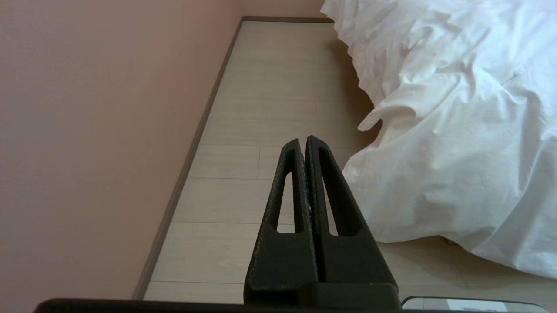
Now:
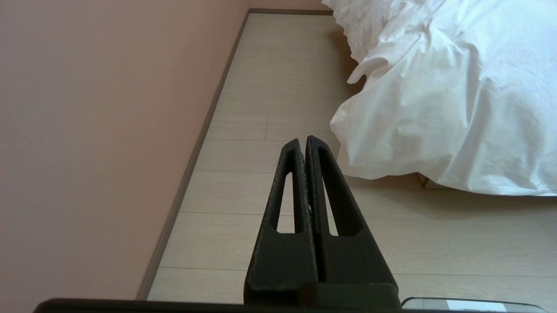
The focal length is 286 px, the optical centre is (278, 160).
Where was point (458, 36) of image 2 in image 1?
[511, 79]
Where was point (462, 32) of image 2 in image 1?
[516, 74]
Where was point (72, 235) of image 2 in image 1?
out of view
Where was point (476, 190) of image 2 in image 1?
[525, 270]
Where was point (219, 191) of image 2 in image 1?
[201, 250]
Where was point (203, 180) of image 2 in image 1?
[182, 235]
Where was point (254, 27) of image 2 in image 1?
[248, 36]
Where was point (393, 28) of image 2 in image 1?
[419, 64]
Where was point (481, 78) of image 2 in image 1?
[544, 137]
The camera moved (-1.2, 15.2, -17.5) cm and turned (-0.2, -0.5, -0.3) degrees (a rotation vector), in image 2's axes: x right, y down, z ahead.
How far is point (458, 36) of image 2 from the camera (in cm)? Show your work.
In image 1: (511, 79)
Lens distortion: small
With the camera's turn undone = (511, 79) rotated by (0.2, 0.5, 0.3) degrees = (516, 79)
Parallax in x = 516 − 458 = 58 px
Pixels from centre = 516 − 278 = 238 px
Depth = (focal length × move right − pixels from centre × move ahead) ÷ parallax = (286 × (-1.2) − 238 × (-17.5)) ÷ 58 = (-343.2 − (-4165)) ÷ 58 = 3821.8 ÷ 58 = 65.9 cm
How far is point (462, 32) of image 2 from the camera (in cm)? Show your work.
In image 1: (516, 74)
Lens distortion: small
With the camera's turn undone = (516, 74) rotated by (0.2, 0.5, 0.3) degrees = (521, 74)
Parallax in x = 521 − 462 = 59 px
Pixels from centre = 521 − 278 = 243 px
Depth = (focal length × move right − pixels from centre × move ahead) ÷ parallax = (286 × (-1.2) − 243 × (-17.5)) ÷ 59 = (-343.2 − (-4252.5)) ÷ 59 = 3909.3 ÷ 59 = 66.3 cm
